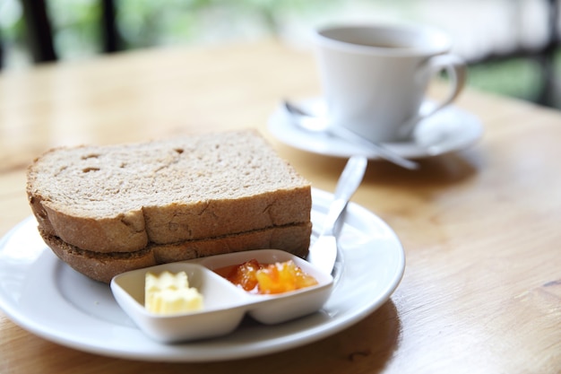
Looking at this picture, how long is the white divided dish @ x=219, y=298?
3.7 inches
Which one is more distant from the lens: the white divided dish @ x=219, y=298 or the white coffee cup @ x=384, y=77?
the white coffee cup
How wide should I open the fingers to get around the white coffee cup @ x=384, y=77?
3.7 inches
Distance of the white saucer @ x=426, y=134 from the lens?
25.6 inches
real length of the white saucer @ x=426, y=134?
5.6 inches
Please report the distance between the lens and the silver spoon @ x=343, y=134.
24.9 inches
